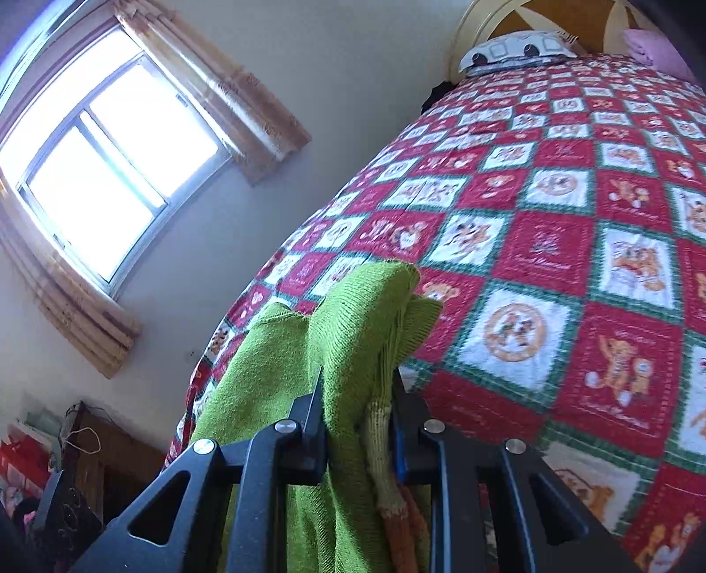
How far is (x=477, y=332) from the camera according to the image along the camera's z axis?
7.47 inches

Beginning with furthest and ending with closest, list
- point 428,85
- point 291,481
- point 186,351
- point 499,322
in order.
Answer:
point 428,85 → point 186,351 → point 499,322 → point 291,481

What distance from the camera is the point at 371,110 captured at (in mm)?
1427

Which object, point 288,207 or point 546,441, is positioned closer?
point 546,441

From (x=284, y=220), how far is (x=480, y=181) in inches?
44.67

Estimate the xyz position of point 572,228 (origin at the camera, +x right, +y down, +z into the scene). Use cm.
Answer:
(19.8, -5.7, 18.5)

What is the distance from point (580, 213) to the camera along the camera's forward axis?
184 mm

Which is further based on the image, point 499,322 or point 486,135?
point 486,135

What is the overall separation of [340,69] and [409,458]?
1817mm

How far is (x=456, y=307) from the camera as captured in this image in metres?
0.218

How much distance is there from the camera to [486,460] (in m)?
0.059

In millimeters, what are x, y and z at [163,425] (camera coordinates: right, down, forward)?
(-1034, 728, 1068)

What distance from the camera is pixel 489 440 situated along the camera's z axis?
0.448ft

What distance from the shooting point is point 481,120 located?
482 mm

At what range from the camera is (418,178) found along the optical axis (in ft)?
1.423

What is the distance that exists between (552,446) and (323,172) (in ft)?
4.762

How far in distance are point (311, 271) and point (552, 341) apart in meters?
0.344

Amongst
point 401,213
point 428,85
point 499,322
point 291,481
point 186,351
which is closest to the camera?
point 291,481

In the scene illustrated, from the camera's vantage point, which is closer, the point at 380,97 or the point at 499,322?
the point at 499,322

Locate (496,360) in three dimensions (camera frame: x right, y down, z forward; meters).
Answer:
(0.101, 0.051, 0.167)

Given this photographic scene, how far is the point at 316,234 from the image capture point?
20.41 inches

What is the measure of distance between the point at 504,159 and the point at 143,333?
57.31 inches

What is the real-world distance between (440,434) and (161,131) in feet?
5.063
